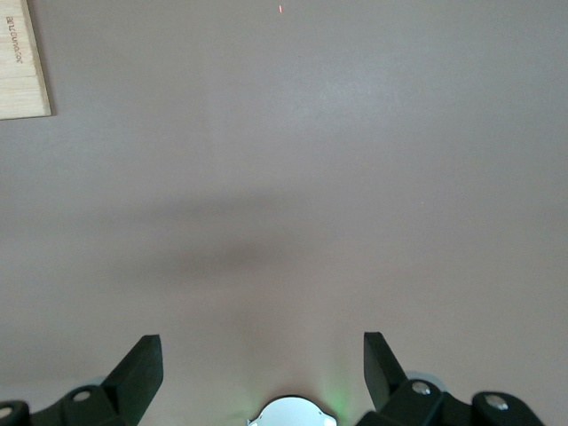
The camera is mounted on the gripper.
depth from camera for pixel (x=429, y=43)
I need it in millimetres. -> 568 mm
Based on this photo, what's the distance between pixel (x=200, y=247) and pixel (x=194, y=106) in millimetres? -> 254 mm
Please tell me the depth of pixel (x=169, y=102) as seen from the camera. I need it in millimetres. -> 593 mm
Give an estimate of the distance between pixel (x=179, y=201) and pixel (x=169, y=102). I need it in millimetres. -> 174 mm
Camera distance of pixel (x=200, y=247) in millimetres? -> 649 mm
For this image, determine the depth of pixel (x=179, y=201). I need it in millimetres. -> 630 mm
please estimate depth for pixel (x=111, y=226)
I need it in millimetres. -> 642 mm
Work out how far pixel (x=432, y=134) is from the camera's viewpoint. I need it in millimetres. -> 600 mm
